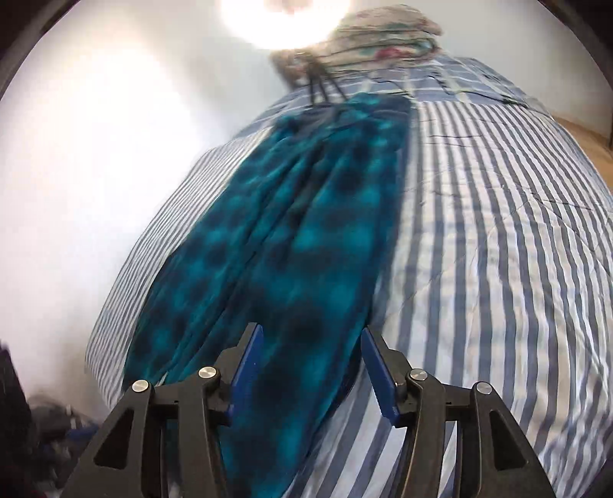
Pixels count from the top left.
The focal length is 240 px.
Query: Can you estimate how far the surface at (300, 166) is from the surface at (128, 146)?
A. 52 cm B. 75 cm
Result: A
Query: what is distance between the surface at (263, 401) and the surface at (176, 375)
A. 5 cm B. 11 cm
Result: B
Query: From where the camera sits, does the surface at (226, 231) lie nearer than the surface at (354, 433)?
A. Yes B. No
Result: B
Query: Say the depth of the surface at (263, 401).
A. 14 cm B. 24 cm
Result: A
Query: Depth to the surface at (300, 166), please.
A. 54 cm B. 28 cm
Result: B
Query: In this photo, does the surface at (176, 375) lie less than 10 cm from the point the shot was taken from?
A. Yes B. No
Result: B
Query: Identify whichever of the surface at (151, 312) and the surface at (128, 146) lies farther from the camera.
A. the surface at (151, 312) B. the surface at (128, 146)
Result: B
